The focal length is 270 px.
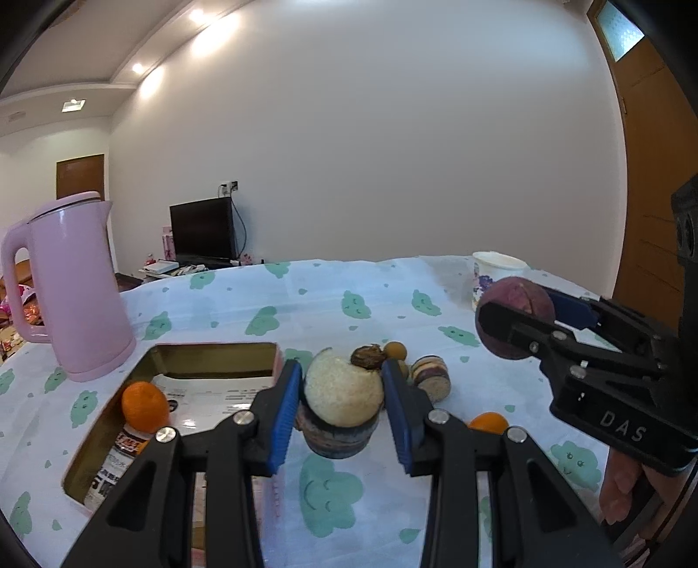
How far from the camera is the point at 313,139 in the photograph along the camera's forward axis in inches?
52.69

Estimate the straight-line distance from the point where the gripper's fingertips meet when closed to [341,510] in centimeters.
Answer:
10.2

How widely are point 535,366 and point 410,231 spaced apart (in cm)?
115.2

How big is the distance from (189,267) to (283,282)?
1.756m

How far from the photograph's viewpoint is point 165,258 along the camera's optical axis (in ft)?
6.896

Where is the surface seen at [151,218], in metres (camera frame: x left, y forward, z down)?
(1.997, 2.185, -0.845)

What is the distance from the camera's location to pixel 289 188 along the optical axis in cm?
150.3

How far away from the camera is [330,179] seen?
4.561ft

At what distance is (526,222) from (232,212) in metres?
1.831

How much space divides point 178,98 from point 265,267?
2.555m

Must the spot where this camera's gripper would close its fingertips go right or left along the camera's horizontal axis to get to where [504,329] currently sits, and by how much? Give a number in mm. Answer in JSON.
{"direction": "right", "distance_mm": 81}

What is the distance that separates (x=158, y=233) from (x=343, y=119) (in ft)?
6.994

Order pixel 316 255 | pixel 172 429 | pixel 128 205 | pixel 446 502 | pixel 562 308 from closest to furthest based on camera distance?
pixel 446 502 < pixel 172 429 < pixel 562 308 < pixel 316 255 < pixel 128 205

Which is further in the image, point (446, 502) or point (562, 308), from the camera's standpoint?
point (562, 308)

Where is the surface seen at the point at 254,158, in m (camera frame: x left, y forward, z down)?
(0.581, 1.522, -0.927)

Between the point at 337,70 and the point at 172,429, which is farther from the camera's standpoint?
the point at 337,70

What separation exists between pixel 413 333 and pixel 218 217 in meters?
1.706

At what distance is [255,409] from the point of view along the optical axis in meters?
0.083

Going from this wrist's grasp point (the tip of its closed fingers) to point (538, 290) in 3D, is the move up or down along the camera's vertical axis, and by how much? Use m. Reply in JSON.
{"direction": "up", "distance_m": 0.040}

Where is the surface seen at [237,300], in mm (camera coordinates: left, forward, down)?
(164, 396, 2)

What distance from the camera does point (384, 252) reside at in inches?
55.67

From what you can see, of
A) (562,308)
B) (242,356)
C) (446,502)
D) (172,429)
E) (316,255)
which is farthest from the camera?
(316,255)

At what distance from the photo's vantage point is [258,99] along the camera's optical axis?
135.6cm

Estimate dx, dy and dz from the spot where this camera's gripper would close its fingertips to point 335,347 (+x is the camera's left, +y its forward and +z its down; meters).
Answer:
(0.008, 0.193, 0.024)

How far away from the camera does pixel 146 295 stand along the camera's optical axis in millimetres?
362

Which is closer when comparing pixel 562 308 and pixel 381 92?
pixel 562 308

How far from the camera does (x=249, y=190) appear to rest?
5.300 ft
